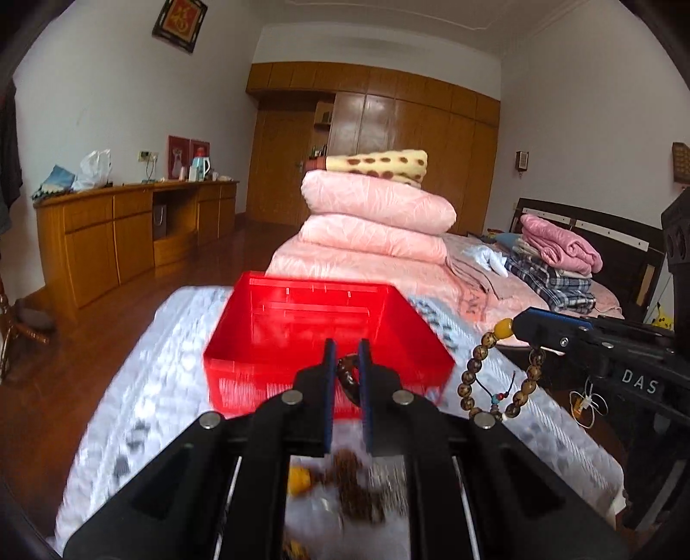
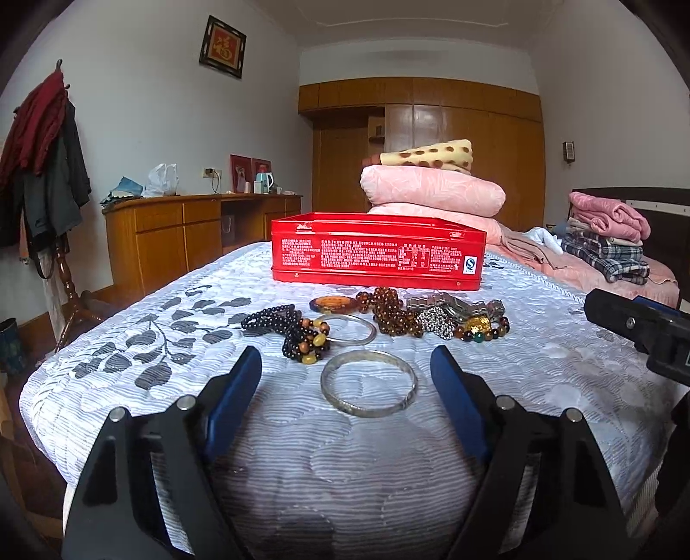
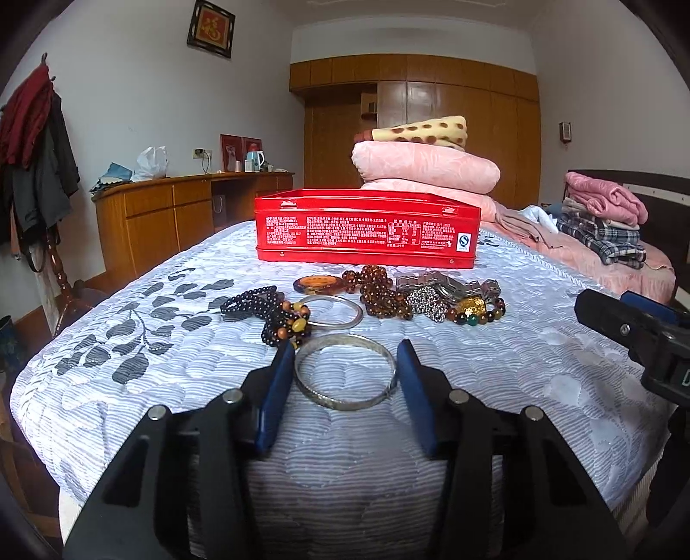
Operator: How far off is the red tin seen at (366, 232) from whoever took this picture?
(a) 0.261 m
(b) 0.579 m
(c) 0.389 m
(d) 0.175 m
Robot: a
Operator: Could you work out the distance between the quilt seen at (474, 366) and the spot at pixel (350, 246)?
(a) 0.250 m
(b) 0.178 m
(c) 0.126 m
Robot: b
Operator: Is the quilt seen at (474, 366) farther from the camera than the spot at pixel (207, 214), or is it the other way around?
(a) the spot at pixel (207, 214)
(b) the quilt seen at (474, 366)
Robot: a
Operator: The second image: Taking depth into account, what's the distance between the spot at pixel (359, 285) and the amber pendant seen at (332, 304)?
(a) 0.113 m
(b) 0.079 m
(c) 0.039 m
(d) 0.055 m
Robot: b
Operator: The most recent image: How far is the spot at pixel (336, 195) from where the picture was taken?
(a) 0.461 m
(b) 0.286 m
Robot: a
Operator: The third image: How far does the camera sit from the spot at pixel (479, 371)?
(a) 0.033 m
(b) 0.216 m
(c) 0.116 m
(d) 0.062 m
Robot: c
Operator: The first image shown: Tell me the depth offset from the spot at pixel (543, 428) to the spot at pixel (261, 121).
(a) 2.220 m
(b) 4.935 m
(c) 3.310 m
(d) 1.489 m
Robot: c
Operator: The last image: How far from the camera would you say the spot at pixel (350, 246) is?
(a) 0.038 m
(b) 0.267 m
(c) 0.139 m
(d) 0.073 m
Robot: b
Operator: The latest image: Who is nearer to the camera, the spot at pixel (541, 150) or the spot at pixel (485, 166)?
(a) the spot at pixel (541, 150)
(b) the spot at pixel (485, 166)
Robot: b
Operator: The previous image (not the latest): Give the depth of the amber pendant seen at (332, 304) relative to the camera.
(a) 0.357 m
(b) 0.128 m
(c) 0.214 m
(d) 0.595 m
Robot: c
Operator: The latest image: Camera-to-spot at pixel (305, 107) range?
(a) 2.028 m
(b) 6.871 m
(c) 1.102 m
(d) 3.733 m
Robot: d
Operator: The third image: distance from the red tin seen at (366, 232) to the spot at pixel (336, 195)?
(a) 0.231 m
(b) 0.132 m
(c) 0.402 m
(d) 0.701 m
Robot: a
